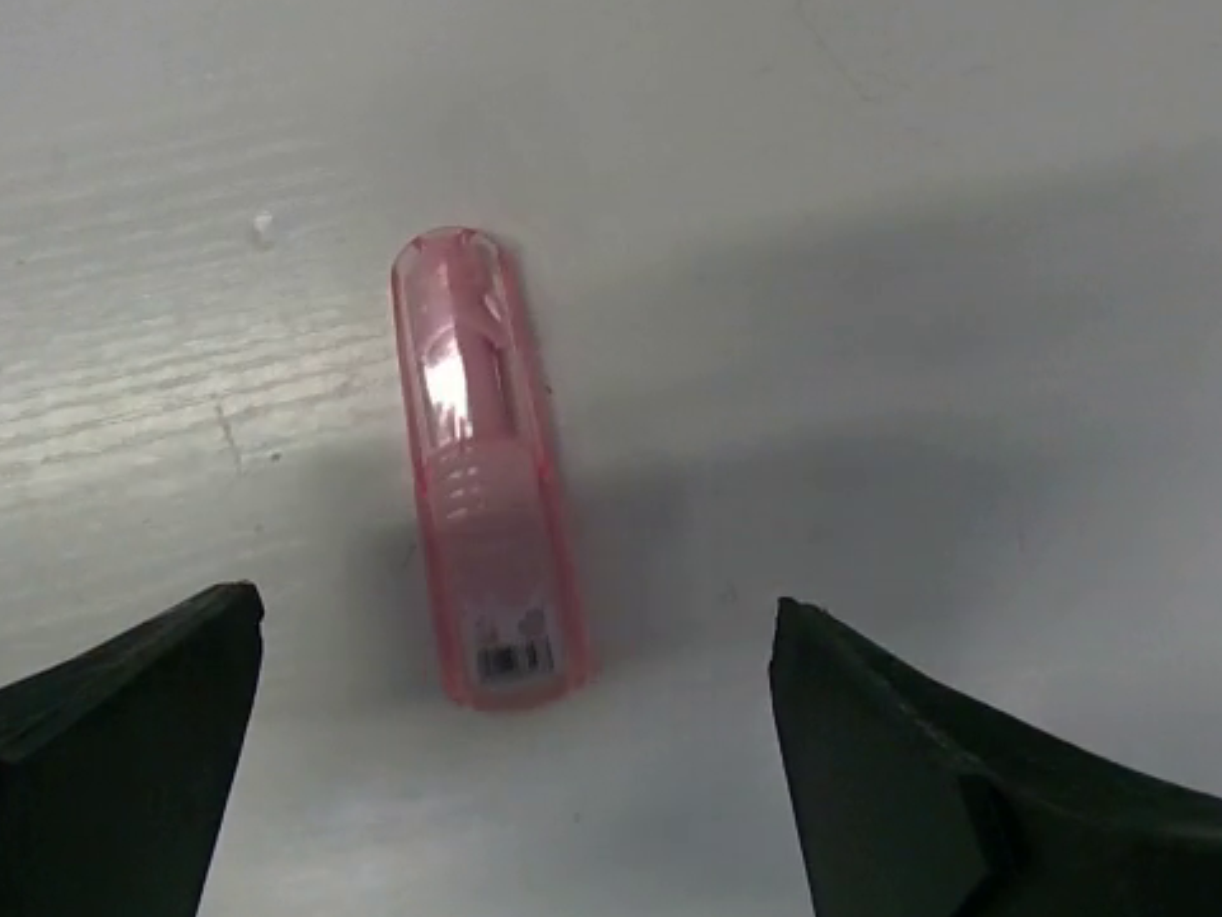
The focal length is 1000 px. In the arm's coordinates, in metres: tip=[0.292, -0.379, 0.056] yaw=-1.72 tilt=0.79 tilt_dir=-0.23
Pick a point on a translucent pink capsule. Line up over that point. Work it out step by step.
Translucent pink capsule: pixel (481, 473)
Where the gripper would land: (502, 587)
Gap right in the image ≈ -0.004 m
Gap up in the image ≈ 0.021 m
Image right, in the arm's axes = (cos(yaw), sin(yaw)) = (cos(-1.72), sin(-1.72)) = (-0.149, -0.989)
Image up, in the arm's axes = (-sin(yaw), cos(yaw)) = (0.989, -0.149)
Move = gap right · image right + gap up · image up = -0.004 · (-0.149, -0.989) + 0.021 · (0.989, -0.149) = (0.021, 0.001) m
New position = tip + move = (0.292, -0.379) + (0.021, 0.001) = (0.313, -0.378) m
Length of the move = √(0.021² + 0.001²) = 0.021 m
Lined up to begin with (within 0.02 m)? 0.021 ≥ 0.02, so no
